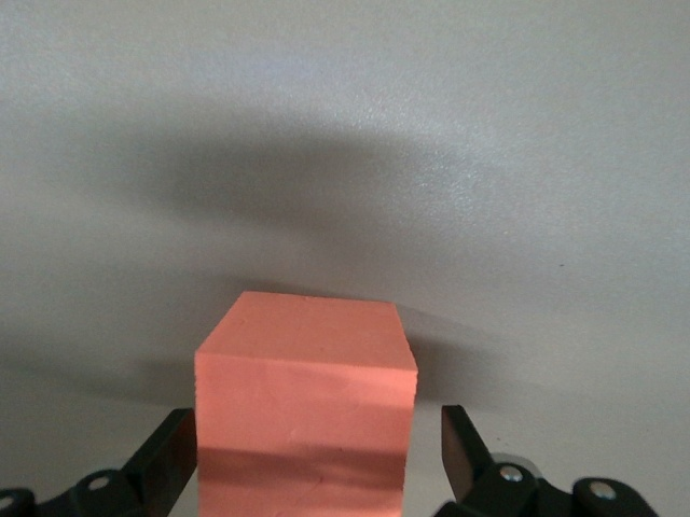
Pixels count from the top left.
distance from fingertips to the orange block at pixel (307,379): 5.6 centimeters
